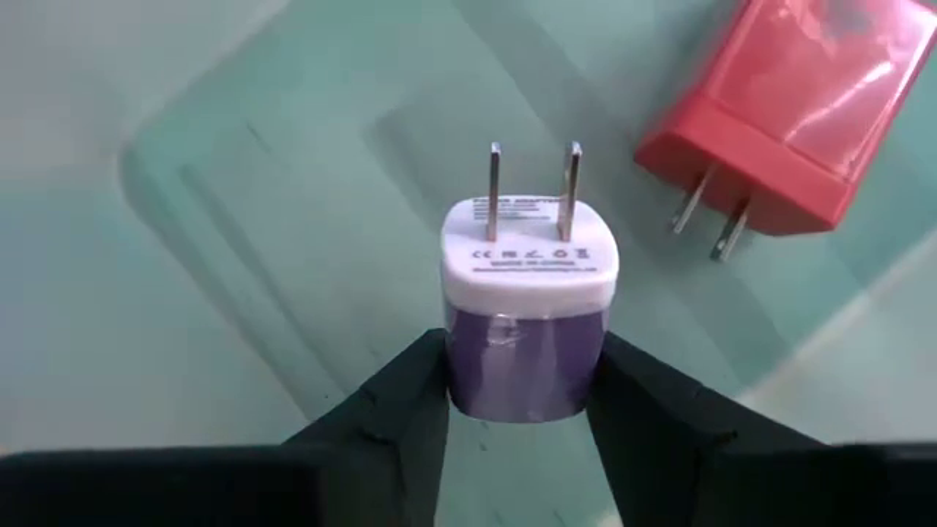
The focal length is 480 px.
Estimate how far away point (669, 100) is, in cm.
13.4
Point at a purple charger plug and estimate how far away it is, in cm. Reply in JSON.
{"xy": [523, 316], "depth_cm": 7.4}
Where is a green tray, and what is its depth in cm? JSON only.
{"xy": [220, 205], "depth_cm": 13.3}
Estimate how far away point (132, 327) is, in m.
0.13
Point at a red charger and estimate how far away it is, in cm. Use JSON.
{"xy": [785, 109], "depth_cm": 10.7}
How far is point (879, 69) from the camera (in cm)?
10.7
